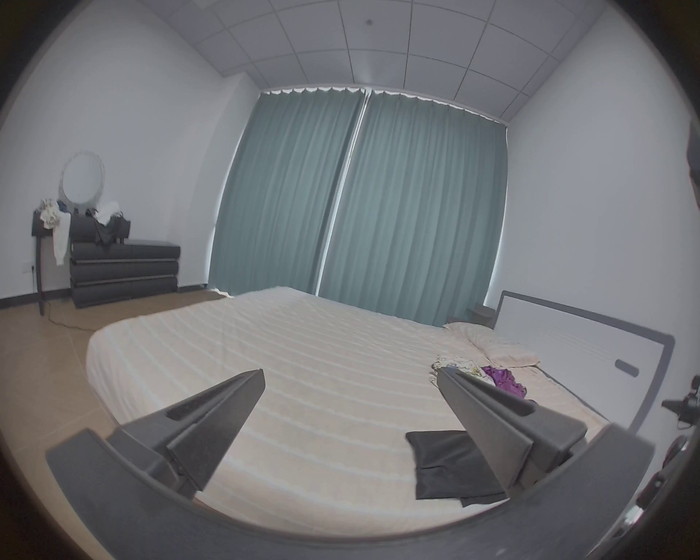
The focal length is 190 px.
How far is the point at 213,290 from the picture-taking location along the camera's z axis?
220.8 cm

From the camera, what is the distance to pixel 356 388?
55.1 centimetres

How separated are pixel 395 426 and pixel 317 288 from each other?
1663 millimetres

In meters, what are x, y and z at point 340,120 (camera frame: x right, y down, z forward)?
(-0.104, -1.854, 1.780)

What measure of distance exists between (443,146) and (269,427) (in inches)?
99.80

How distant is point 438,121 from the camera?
1642 mm

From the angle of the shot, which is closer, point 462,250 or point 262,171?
point 462,250

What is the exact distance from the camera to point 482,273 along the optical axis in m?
1.759

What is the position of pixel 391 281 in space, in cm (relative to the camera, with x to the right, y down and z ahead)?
(41.5, 1.3, 187.6)

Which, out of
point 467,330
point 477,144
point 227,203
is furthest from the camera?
point 227,203

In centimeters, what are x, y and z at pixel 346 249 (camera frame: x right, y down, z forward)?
(-3.2, -31.0, 191.0)

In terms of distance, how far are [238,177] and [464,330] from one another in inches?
116.62

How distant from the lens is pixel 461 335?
1299mm

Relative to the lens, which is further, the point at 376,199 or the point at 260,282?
the point at 260,282

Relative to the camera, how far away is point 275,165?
193.3cm

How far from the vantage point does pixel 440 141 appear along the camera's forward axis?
5.466ft

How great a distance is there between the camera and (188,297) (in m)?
1.811

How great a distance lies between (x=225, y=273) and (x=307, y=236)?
1.215 m

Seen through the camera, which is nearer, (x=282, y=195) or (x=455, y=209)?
(x=455, y=209)

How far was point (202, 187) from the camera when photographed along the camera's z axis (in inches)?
67.90

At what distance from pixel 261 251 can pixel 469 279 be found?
7.604 feet

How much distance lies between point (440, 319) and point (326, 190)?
1.828m

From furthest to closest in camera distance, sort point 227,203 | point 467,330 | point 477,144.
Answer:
1. point 227,203
2. point 477,144
3. point 467,330
